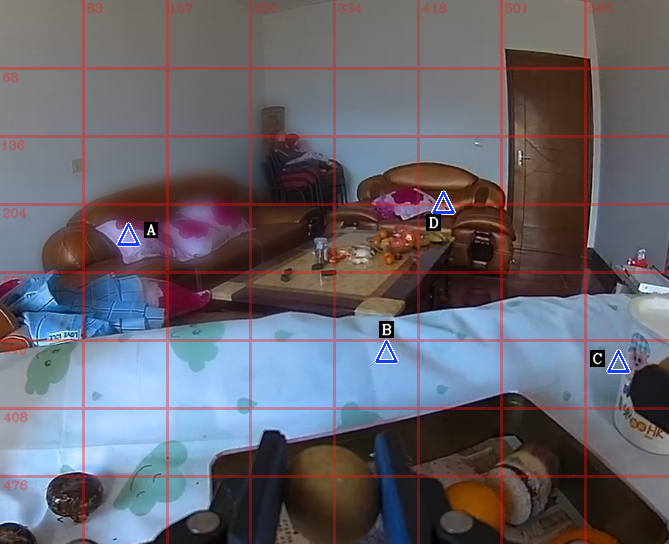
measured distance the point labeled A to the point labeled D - 257.7 centimeters
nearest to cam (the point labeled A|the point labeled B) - the point labeled B
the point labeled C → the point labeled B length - 22.0 centimeters
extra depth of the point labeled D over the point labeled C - 327.8 centimeters
